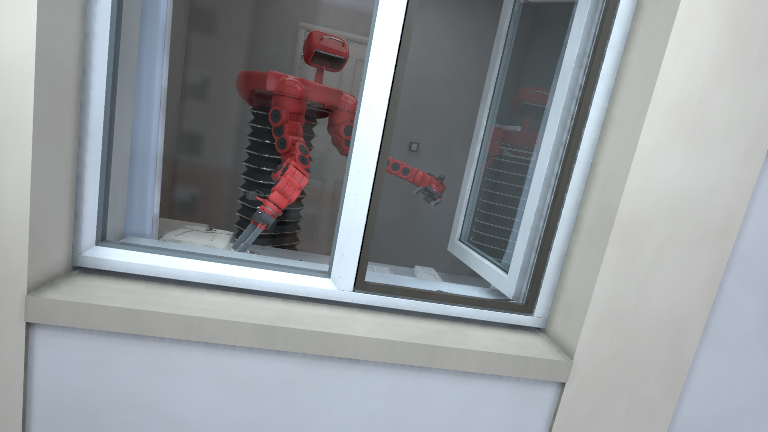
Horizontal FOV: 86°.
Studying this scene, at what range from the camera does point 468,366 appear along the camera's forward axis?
910mm

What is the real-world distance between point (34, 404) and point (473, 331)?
93.7 cm

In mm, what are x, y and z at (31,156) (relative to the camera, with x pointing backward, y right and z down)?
(-727, -619, -105)

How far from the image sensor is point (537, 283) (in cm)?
104.7

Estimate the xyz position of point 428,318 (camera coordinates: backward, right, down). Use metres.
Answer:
(-1.022, 0.110, 0.253)

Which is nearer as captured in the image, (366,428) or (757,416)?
(366,428)

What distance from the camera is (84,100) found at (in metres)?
0.841

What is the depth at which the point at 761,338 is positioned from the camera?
3.297 feet

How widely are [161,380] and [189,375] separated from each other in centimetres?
5.6

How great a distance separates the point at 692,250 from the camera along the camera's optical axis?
36.26 inches

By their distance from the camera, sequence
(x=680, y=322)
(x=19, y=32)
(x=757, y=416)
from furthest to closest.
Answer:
(x=757, y=416) → (x=680, y=322) → (x=19, y=32)

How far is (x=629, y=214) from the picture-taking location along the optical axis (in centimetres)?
88.5

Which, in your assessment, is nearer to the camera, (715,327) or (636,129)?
(636,129)

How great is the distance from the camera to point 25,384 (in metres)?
0.814

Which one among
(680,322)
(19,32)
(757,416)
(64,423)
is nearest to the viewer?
(19,32)

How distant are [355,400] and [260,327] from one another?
27.1 centimetres

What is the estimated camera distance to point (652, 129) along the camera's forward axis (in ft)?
2.794

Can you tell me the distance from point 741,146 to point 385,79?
30.49 inches

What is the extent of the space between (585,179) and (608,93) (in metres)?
0.204

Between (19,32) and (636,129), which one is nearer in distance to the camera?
(19,32)

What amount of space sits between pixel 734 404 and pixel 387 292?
917 millimetres

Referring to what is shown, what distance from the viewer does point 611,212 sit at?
0.898 metres

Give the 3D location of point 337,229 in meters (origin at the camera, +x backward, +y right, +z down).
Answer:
(-0.973, -0.109, 0.032)
